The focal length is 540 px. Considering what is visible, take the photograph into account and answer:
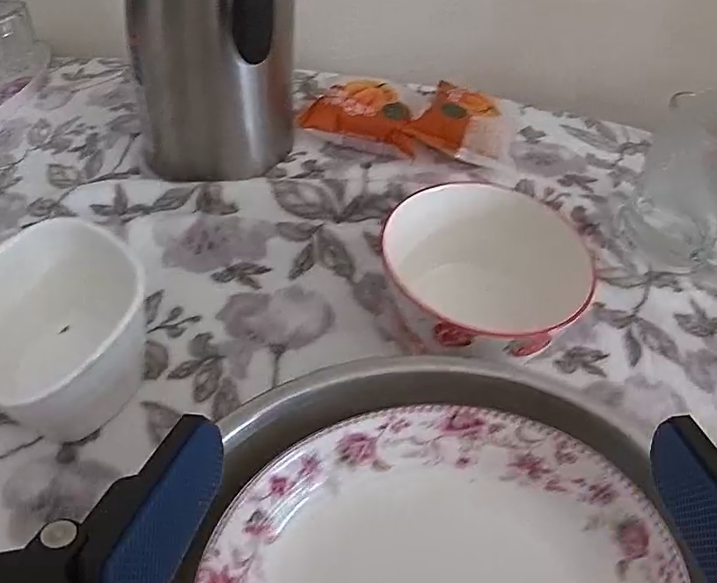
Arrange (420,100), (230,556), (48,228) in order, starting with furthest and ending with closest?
(420,100)
(48,228)
(230,556)

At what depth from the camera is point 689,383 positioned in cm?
28.4

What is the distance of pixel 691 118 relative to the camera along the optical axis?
11.73 inches

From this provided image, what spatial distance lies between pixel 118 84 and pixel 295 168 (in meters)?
0.264

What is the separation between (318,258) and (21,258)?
186 mm

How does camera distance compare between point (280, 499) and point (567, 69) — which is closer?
point (280, 499)

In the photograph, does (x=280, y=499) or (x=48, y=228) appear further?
(x=48, y=228)

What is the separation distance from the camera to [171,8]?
302 millimetres

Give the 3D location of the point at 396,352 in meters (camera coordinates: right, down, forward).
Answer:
(0.021, 0.034, 0.299)

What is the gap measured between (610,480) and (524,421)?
4.5 cm

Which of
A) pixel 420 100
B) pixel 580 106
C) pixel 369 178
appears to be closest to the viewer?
pixel 369 178

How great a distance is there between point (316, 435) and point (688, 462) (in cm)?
14.7

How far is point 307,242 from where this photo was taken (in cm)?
35.0

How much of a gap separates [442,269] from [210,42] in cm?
21.4

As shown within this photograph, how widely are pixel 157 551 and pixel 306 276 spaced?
260 mm

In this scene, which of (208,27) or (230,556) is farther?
(208,27)

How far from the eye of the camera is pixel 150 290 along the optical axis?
0.323 m

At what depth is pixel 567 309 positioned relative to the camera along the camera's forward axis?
257 millimetres

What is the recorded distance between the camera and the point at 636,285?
0.337 m

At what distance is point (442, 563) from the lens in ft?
0.647

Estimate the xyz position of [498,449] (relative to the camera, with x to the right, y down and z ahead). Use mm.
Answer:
(58, 68, 217)

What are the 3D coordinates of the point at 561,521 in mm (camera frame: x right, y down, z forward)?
(82, 98, 201)

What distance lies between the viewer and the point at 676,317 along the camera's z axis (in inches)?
12.53
